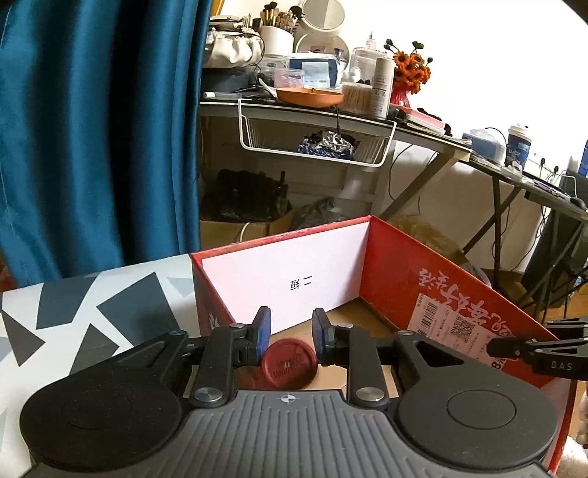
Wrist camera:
what is distance of the red cardboard box seen at x=404, y=272 to the camera 0.306 metres
